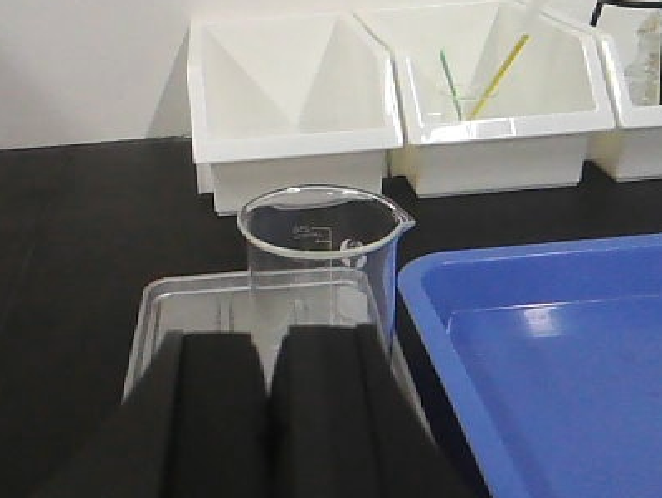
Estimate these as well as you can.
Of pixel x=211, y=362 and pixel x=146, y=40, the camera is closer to pixel x=211, y=362.
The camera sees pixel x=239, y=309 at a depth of 0.500 meters.
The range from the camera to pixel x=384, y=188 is 0.664 meters.
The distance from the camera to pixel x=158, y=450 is 0.085 meters.
